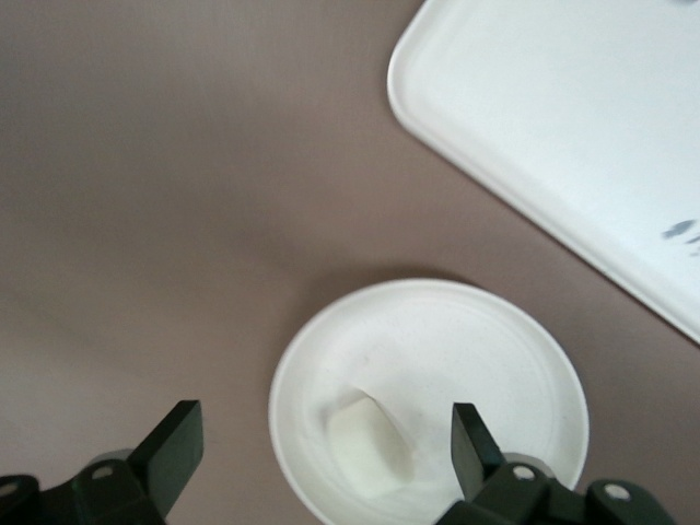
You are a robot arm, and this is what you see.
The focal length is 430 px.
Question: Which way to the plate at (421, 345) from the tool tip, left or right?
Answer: From the hand's current position, the plate at (421, 345) is to the right.

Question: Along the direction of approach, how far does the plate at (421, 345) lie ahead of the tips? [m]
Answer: The plate at (421, 345) lies ahead of the gripper tips, along the gripper axis, by 0.109 metres.

